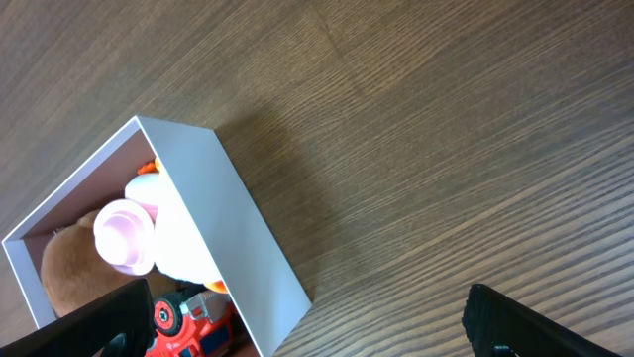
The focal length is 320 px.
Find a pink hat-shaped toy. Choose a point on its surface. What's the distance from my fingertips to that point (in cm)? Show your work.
Where the fingertips would meet: at (313, 295), depth ≈ 9.5 cm
Pink hat-shaped toy: at (124, 226), depth ≈ 26.7 cm
Ahead = object depth − fingertip depth = 26.7 − 9.5 = 17.2 cm
Right of the fingertips ≈ -15.9 cm
Down from the fingertips ≈ 0.6 cm
Straight-line distance = √(ahead² + right² + down²) = √(17.2² + (-15.9)² + 0.6²) = 23.4 cm
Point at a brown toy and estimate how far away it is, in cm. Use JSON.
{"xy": [77, 276], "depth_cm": 26.6}
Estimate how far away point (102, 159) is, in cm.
25.2
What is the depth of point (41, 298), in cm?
28.2
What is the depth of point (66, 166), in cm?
38.3
